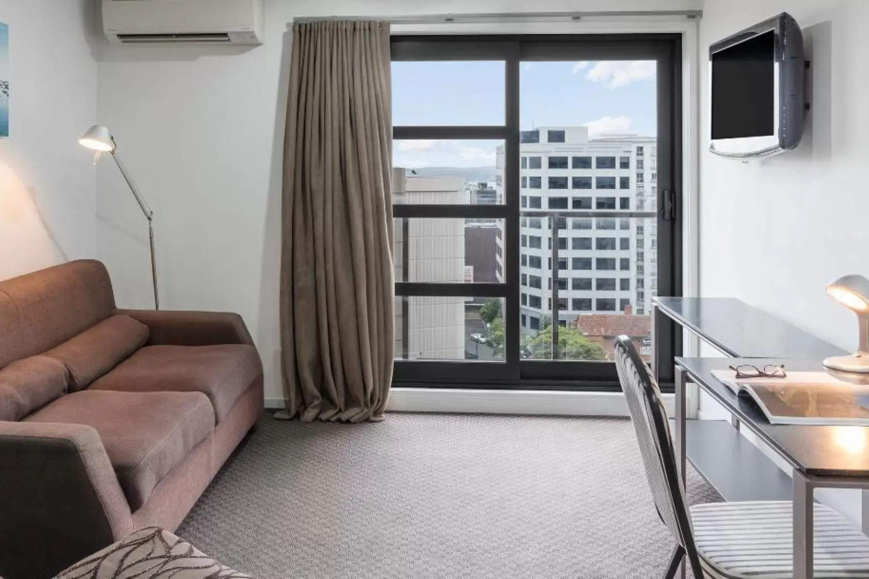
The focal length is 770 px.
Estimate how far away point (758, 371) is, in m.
2.164
